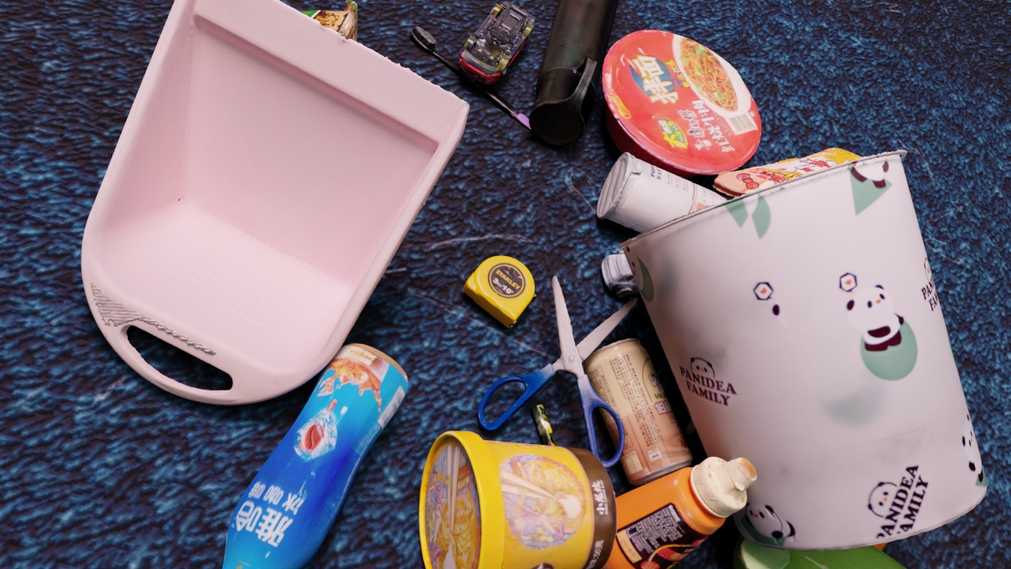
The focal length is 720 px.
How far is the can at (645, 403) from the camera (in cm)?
62.8
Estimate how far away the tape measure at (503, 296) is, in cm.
65.9
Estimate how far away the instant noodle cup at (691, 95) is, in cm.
80.6
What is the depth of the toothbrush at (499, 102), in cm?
77.4
